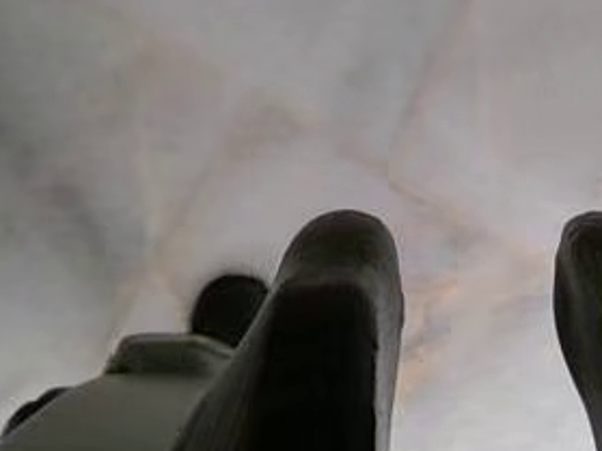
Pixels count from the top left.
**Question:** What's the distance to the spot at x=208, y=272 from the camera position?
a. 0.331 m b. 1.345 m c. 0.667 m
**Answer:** c

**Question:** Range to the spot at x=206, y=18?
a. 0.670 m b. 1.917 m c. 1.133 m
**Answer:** a

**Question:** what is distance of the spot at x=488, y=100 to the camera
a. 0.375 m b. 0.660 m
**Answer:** b

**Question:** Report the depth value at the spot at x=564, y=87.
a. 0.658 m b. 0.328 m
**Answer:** a

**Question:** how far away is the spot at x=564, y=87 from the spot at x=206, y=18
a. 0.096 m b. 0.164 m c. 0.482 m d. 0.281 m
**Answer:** d

